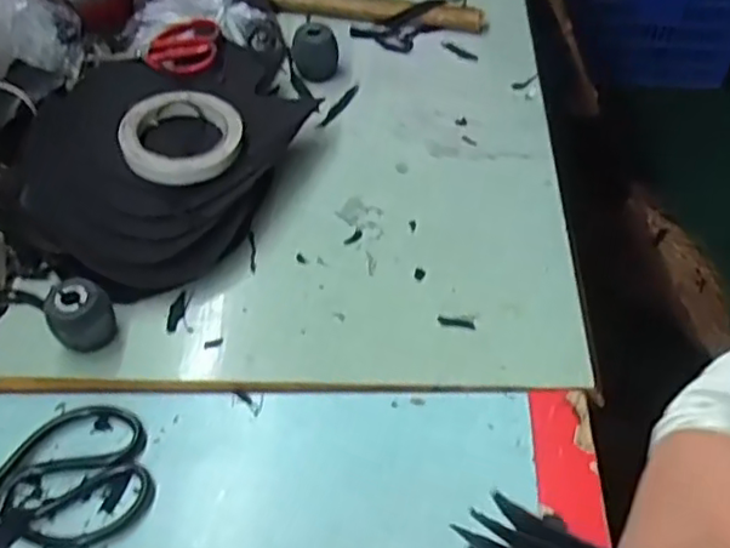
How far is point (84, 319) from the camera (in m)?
0.544
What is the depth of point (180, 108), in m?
0.619
